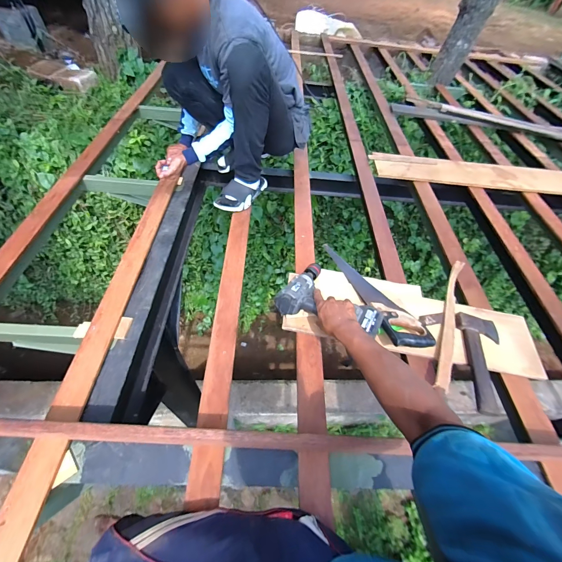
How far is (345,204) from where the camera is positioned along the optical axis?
6.463ft

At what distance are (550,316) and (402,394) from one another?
770mm

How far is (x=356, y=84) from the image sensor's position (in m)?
1.988

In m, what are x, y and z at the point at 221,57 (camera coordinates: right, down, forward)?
(-0.167, -0.623, 0.772)

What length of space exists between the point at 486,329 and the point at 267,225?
157.1cm

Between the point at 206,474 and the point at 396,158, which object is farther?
the point at 396,158

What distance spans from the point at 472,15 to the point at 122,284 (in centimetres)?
244.6

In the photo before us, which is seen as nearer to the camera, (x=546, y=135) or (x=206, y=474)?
(x=206, y=474)

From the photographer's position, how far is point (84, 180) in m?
1.113

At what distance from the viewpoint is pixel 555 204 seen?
1.315 m

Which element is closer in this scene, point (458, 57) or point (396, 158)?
point (396, 158)

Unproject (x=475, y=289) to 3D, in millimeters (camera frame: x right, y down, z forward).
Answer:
(615, 27, 875)

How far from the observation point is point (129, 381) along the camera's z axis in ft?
2.239

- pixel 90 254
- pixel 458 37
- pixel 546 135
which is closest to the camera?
pixel 546 135

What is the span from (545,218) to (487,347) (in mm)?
844

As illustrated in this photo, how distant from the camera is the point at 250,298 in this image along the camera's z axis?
286.4 centimetres

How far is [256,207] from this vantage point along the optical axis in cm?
195.9

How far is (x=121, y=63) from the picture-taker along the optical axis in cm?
203.0

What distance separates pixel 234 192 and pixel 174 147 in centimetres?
43.0

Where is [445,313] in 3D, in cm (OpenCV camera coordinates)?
(47.3, 9.4, 79.4)

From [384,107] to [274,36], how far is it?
3.371ft

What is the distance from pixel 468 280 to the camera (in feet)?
2.914

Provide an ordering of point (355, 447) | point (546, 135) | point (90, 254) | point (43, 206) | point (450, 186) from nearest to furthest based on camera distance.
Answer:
point (355, 447) → point (43, 206) → point (450, 186) → point (546, 135) → point (90, 254)
